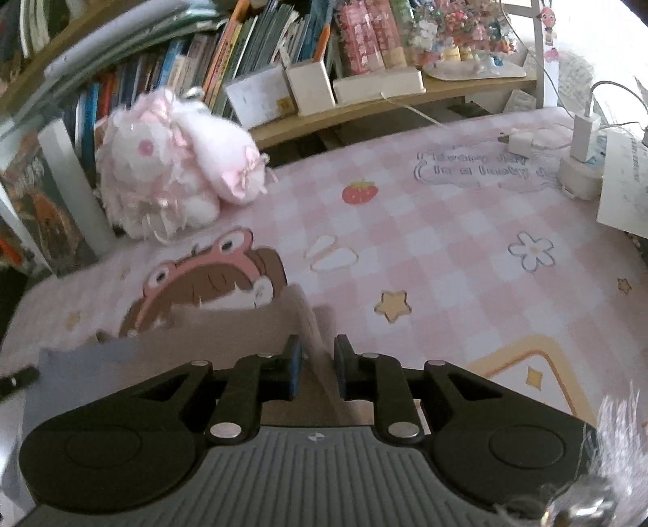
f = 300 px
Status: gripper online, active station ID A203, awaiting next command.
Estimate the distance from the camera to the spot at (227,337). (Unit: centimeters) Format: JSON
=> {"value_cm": 18.0}
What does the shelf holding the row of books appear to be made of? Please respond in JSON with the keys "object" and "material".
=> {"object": "shelf", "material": "wood"}
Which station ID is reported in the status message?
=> Station ID A203
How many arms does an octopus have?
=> An octopus has eight arms.
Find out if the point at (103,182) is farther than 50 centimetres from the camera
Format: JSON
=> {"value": false}
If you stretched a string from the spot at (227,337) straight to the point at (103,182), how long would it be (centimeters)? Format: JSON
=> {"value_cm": 31.5}
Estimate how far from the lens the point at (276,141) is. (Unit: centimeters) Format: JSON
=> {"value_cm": 37.0}
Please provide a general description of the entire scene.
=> A desk is covered with a pink and white checked mat decorated with cartoon designs, including a strawberry, stars and a flower. A fluffy white and pink plush item sits near a shelf of books, and a piece of greyish cloth lies on the mat. The black jaws of a gripper extend into view from the bottom of the photo.
